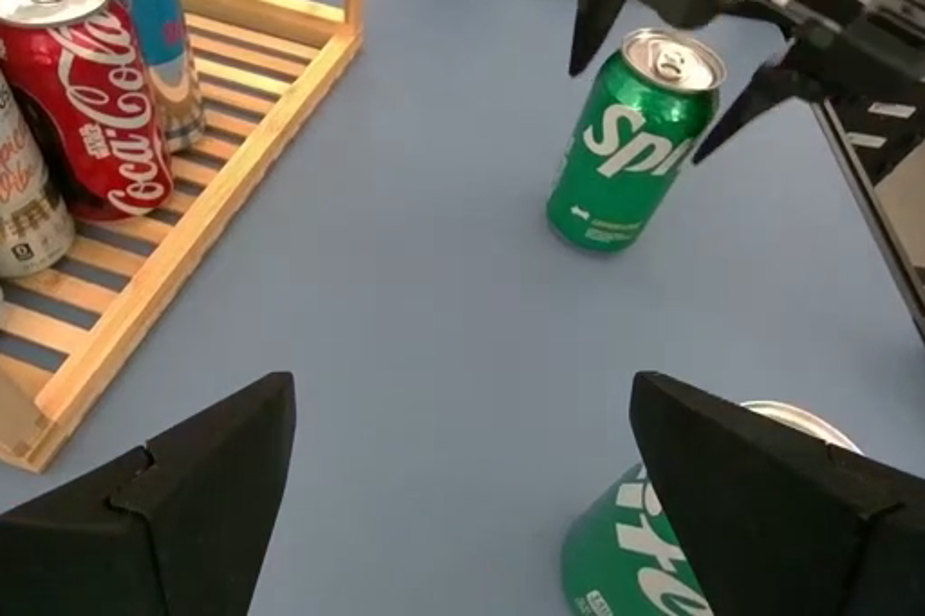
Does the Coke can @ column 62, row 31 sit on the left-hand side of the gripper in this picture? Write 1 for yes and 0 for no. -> 1
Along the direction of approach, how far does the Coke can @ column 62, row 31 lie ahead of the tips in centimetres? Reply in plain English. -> Approx. 18.7cm.
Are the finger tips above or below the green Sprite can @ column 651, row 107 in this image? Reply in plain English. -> In the image, the finger tips are below the green Sprite can @ column 651, row 107.
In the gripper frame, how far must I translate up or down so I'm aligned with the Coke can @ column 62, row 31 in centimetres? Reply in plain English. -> Looks like 7.8cm up.
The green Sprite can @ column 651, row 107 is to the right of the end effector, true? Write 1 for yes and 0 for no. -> 1
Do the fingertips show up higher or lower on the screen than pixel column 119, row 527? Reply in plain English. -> In the 2D image, the fingertips appear higher than pixel column 119, row 527.
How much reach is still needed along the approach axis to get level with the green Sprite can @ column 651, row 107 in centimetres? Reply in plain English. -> About 21.6cm along the axis.
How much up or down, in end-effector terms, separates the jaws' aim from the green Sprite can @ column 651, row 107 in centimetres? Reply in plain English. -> 4.4cm up relative to the gripper axis.
